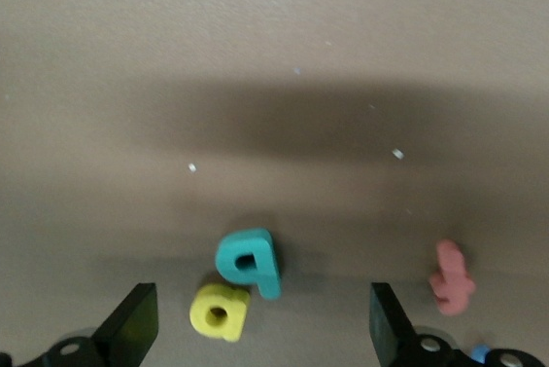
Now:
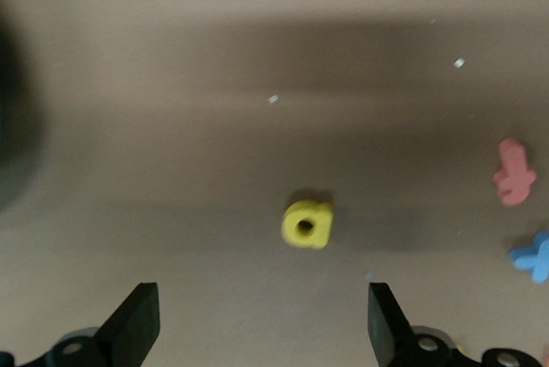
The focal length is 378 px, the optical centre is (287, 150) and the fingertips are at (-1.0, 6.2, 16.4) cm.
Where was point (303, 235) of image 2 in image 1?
[215, 325]
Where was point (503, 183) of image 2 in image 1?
[441, 289]
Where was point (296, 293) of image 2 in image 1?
out of view
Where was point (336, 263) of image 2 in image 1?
[251, 359]
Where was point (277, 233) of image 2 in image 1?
[185, 318]
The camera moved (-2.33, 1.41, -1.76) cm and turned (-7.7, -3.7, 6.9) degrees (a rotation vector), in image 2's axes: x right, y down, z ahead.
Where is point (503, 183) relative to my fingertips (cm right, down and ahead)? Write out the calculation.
Match in image 1: (441, 289)
Lens distortion: small
With the camera's turn undone = (441, 289) rotated by (7.7, 3.7, -6.9) degrees = (477, 217)
Disparity in y = 217 − 183 = 34 px
Pixels from centre = 217 − 150 = 67 px
Depth = (focal length × move down − pixels from centre × move ahead) / disparity = (378 × 1.41 − 67 × (-1.76)) / 34 = (532.98 − (-117.92)) / 34 = 650.9 / 34 = 19.1 cm
Right of the camera = (x − centre x) × depth / focal length = (503 − 287) × 19.1 / 378 = 10.9 cm
Down from the camera = (y − centre y) × depth / focal length = (183 − 150) × 19.1 / 378 = 1.7 cm
Offset = (right, down, depth) − fingertips = (10.9, 1.7, 19.1) − (-1.0, 6.2, 16.4) = (11.9, -4.5, 2.7) cm
If I closed now, would that point be between the fingertips? no
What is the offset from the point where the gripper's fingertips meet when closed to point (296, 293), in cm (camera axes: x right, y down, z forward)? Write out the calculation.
Match in image 1: out of view, so can't triangulate
Estimated depth ≈ 22.8 cm
Right of the camera = (x − centre x) × depth / focal length = (296 − 287) × 22.8 / 378 = 0.5 cm
Down from the camera = (y − centre y) × depth / focal length = (293 − 150) × 22.8 / 378 = 8.6 cm
Offset = (right, down, depth) − fingertips = (0.5, 8.6, 22.8) − (-1.0, 6.2, 16.4) = (1.5, 2.4, 6.4) cm
If I closed now, would that point be between the fingertips? no
